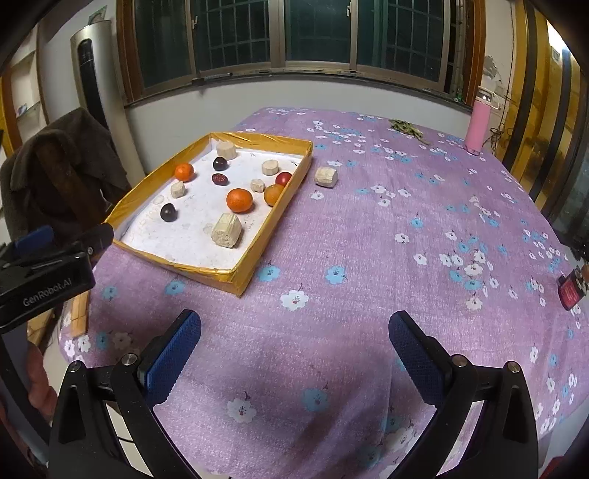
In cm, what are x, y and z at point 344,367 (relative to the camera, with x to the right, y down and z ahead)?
(4.3, 10.1, 16.5)

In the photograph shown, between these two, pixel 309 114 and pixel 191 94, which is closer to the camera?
pixel 309 114

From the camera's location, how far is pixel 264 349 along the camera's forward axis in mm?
178

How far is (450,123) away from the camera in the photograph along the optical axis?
1033 millimetres

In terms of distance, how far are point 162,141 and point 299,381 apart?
2012 mm

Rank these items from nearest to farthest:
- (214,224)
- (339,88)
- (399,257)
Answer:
(399,257), (214,224), (339,88)

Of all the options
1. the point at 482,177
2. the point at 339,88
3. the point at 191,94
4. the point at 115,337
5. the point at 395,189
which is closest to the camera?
the point at 115,337

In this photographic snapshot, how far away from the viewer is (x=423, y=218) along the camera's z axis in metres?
0.293

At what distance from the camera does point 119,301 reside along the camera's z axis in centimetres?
20.0

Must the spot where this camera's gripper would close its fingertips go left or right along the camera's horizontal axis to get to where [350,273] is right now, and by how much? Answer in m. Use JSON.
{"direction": "right", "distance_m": 0.060}

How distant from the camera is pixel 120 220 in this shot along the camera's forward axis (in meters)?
0.258

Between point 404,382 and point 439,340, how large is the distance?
0.189 ft

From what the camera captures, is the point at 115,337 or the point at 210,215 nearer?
the point at 115,337

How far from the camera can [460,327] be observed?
6.97 inches

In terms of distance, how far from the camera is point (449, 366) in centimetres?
5.7

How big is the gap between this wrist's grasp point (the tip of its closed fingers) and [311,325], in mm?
75

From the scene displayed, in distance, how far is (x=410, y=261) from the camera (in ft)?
0.790

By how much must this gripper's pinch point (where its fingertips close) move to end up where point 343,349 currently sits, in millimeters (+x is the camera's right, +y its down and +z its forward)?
(42, 52, 48)

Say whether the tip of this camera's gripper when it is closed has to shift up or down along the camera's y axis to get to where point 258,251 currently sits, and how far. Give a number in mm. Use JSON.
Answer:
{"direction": "up", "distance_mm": 30}

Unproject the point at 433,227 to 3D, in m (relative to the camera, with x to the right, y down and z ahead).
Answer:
(0.203, -0.027, 0.280)

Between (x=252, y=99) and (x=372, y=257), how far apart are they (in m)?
1.416

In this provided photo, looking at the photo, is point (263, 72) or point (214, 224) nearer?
point (214, 224)

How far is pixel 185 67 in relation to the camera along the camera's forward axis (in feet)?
3.750

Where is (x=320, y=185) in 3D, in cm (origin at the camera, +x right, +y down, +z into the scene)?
(4.3, -9.5, 34.5)

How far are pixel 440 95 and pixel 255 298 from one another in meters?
1.520

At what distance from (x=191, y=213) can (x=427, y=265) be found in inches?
12.52

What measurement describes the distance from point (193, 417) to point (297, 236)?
223 mm
